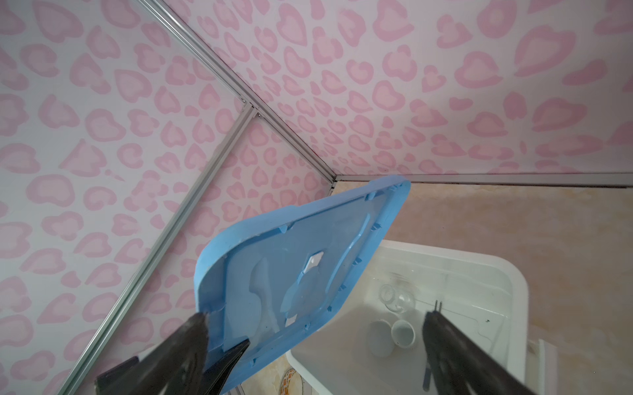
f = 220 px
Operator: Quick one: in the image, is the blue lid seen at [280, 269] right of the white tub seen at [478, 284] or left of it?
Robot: left
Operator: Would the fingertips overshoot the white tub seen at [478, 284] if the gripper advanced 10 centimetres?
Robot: no
